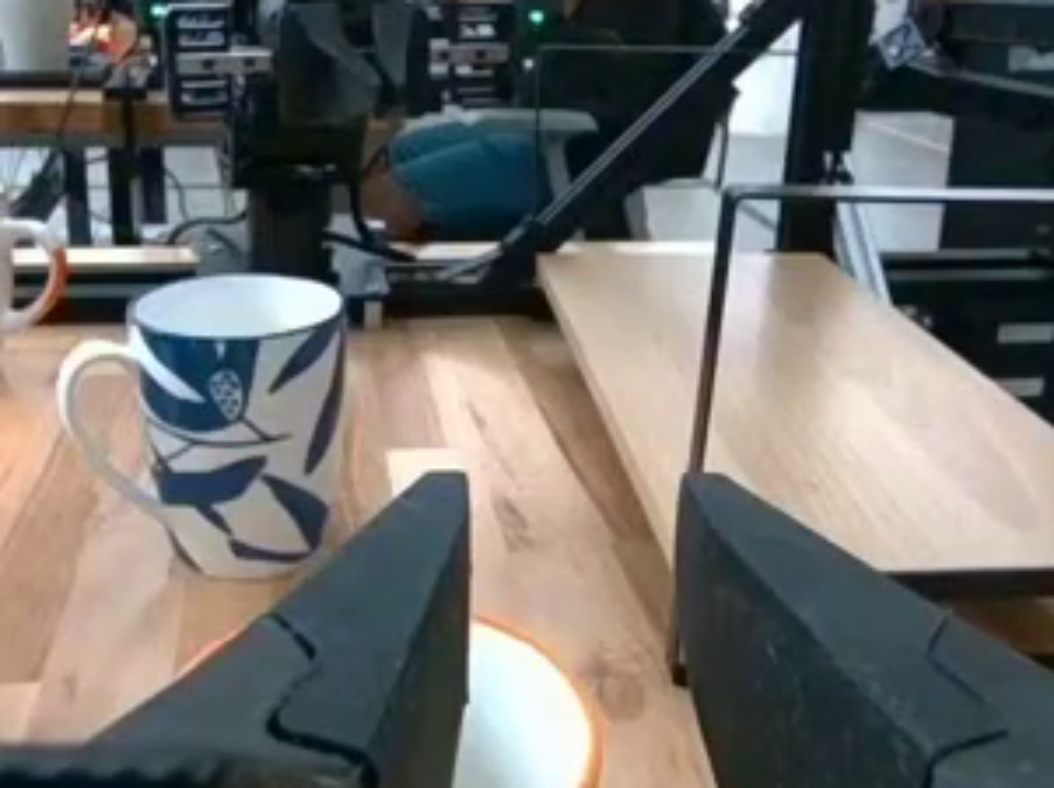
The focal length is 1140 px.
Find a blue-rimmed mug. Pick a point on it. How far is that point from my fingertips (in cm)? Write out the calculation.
Where the fingertips would meet: at (589, 527), depth ≈ 11.0 cm
Blue-rimmed mug: at (232, 351), depth ≈ 41.4 cm
Forward = object depth − fingertip depth = 41.4 − 11.0 = 30.4 cm
Right of the fingertips ≈ -10.2 cm
Down from the fingertips ≈ -1.1 cm
Total distance = √(forward² + right² + down²) = √(30.4² + (-10.2)² + (-1.1)²) = 32.1 cm
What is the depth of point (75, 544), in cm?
47.1
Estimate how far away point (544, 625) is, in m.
0.427
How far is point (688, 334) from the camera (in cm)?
61.8
